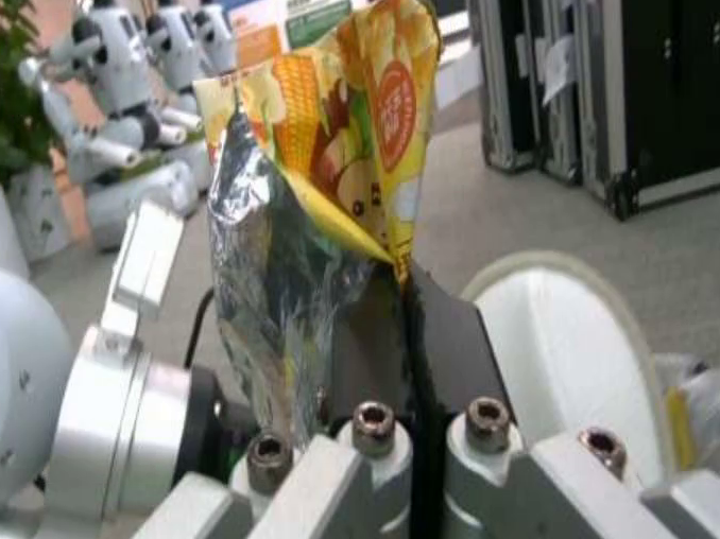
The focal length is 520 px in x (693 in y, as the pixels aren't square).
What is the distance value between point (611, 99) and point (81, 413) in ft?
4.316

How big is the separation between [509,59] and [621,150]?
1.834 feet

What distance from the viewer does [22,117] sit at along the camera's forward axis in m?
2.570

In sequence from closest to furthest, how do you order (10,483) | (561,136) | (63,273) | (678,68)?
(10,483)
(678,68)
(561,136)
(63,273)

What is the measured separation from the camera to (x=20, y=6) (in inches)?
107.35

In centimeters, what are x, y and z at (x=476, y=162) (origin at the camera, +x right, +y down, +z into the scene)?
(46.1, -31.8, 205.6)

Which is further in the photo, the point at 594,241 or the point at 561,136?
the point at 561,136

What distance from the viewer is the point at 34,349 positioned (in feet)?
0.721

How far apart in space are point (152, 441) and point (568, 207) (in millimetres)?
1427

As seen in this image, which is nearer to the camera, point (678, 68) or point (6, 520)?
point (6, 520)

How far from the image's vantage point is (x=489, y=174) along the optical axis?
1.914 m

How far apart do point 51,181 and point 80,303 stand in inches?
36.47

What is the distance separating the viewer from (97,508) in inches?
8.85

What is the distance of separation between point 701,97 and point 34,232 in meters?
2.837

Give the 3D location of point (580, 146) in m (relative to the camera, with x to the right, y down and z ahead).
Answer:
(0.658, -0.275, 1.552)

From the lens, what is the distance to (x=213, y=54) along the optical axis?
11.918 feet

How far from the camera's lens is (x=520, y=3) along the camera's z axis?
1.677 m

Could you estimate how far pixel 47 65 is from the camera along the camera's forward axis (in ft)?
7.886

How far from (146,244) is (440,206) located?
62.66 inches

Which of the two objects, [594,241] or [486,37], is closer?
[594,241]

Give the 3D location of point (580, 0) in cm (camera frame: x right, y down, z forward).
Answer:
(57.7, -52.9, 136.7)

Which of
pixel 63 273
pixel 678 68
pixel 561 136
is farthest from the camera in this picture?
pixel 63 273

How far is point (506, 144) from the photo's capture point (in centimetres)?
180.3
